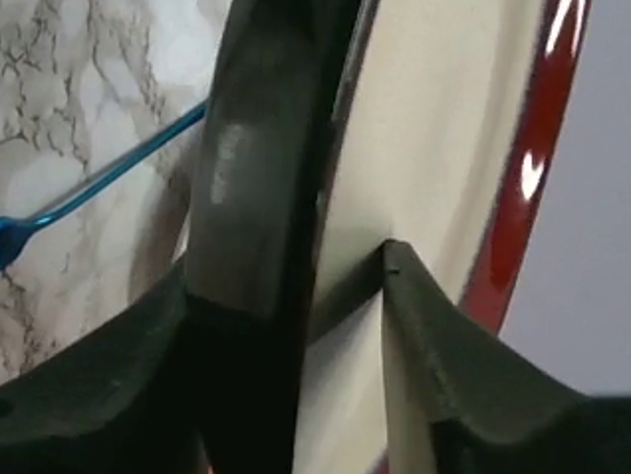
(1) I want the one farther from the camera, the spot at pixel (x=66, y=461) or the spot at pixel (x=497, y=375). Answer in a sentence.
Solution: The spot at pixel (x=497, y=375) sits farther back.
(2) So which is further, the spot at pixel (x=207, y=211) or the spot at pixel (x=32, y=20)? Tell me briefly.
Solution: Probably the spot at pixel (x=32, y=20).
(3) Could you tell me how far apart the spot at pixel (x=207, y=211) and the spot at pixel (x=66, y=461) really are? Tell me briefly.
Solution: Roughly 42 mm.
